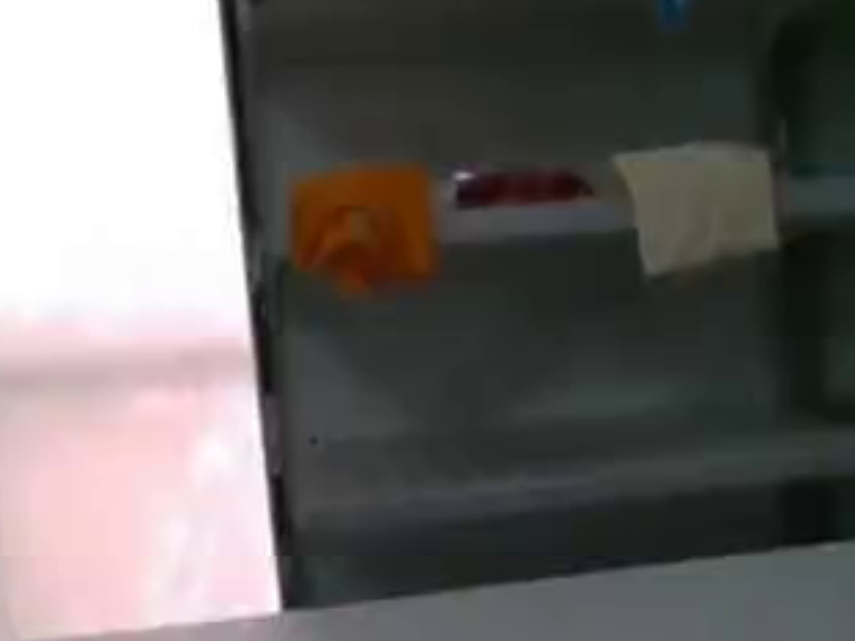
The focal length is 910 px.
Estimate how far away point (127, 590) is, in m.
1.764
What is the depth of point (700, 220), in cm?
117.1
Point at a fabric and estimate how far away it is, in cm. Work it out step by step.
Pixel: (700, 184)
Edges: (634, 216), (774, 185)
Size in pixels = sqrt((774 - 634)^2 + (216 - 185)^2) = 143 px
Actual size: about 19.4 cm
Depth = focal length * actual size / size in pixels = 910 * 19.4 / 143 = 123.5 cm
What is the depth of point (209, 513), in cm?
174.4
